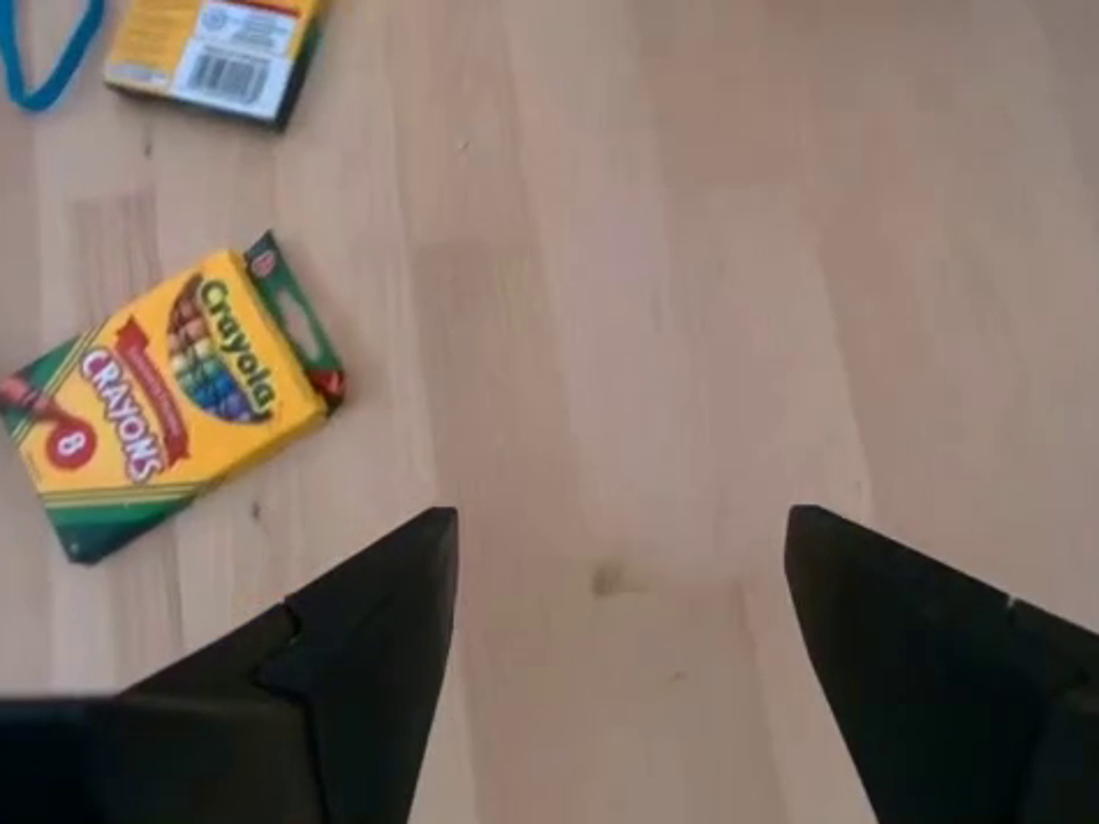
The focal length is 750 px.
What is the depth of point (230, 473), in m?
0.254
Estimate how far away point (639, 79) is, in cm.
27.2
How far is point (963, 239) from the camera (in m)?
0.254
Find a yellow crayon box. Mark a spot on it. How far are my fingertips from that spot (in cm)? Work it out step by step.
Where the fingertips would meet: pixel (632, 540), depth ≈ 10.9 cm
Yellow crayon box: pixel (186, 385), depth ≈ 25.6 cm
Forward = object depth − fingertip depth = 25.6 − 10.9 = 14.7 cm
Right of the fingertips ≈ -13.8 cm
Down from the fingertips ≈ -2.8 cm
Straight-line distance = √(forward² + right² + down²) = √(14.7² + (-13.8)² + (-2.8)²) = 20.4 cm
